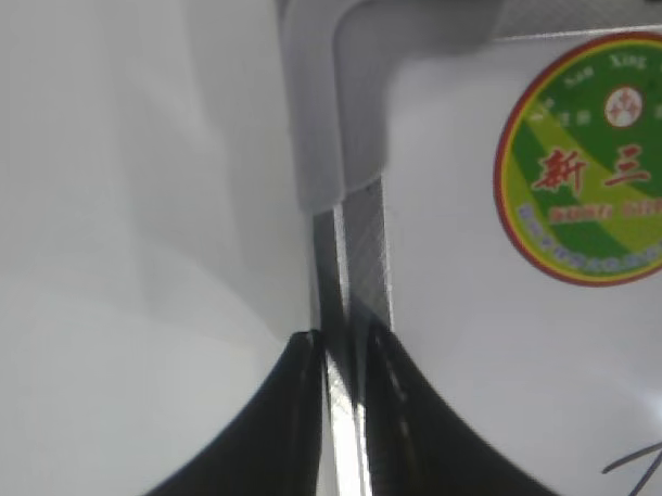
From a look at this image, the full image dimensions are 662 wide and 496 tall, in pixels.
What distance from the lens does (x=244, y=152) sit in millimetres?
113

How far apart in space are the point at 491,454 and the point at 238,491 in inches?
1.37

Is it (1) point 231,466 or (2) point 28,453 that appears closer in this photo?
(1) point 231,466

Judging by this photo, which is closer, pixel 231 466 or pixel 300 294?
pixel 231 466

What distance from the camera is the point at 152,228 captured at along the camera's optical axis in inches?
4.73

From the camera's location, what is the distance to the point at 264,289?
0.412ft

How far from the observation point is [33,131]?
11.4 cm

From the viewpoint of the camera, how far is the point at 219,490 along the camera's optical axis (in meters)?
0.065

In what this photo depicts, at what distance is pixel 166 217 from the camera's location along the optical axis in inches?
4.70

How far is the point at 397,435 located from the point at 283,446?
0.66 inches

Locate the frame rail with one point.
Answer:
(361,250)

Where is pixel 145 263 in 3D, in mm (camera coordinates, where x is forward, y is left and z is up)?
(123, 42, -3)

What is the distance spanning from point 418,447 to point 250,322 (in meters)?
0.063

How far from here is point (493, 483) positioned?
2.60 inches

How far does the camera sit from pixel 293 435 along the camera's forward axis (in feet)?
0.259

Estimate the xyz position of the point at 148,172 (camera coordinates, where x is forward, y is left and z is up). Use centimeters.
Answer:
(11.6, 3.9, 1.6)

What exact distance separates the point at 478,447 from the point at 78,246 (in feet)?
0.309
